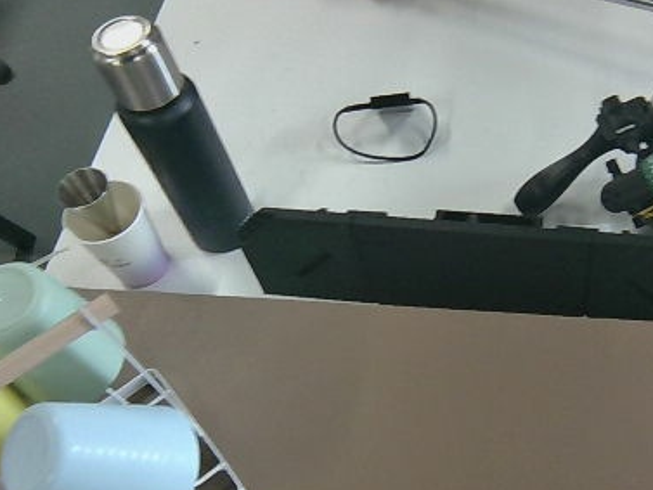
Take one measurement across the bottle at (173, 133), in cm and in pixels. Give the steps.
Actual size ≈ 6.6 cm
Opposite edges: (142, 152), (206, 114)
Apparent size = √((206 − 142)² + (152 − 114)²) = 74 px
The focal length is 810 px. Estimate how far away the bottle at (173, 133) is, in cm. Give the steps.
Depth = focal length × actual size / apparent size = 810 × 6.6 / 74 = 72.2 cm
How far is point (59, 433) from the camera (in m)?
0.427
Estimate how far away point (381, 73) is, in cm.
95.6
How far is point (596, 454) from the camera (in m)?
0.569
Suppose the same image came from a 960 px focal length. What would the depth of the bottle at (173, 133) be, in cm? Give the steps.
Depth = focal length × actual size / apparent size = 960 × 6.6 / 74 = 85.6 cm
